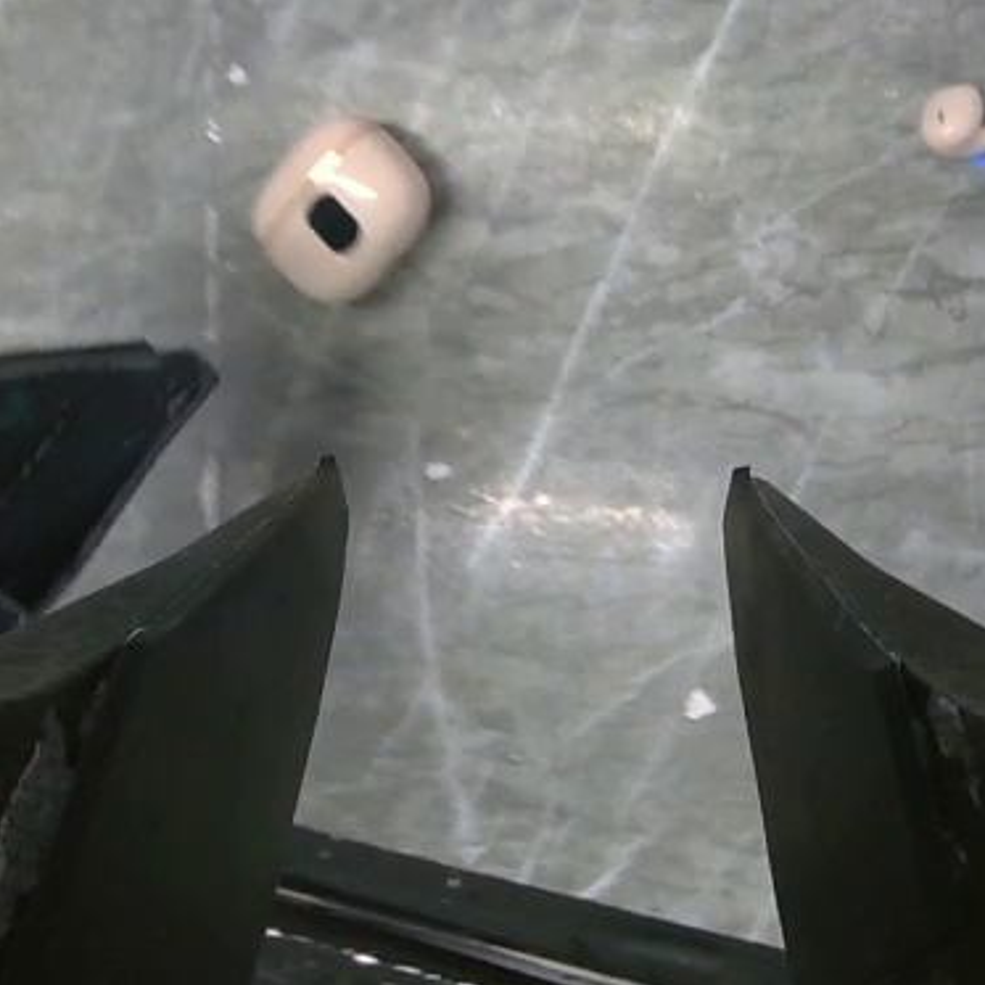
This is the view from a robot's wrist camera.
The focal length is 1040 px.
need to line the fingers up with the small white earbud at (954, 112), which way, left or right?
right
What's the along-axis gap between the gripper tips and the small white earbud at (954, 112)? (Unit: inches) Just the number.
5.3
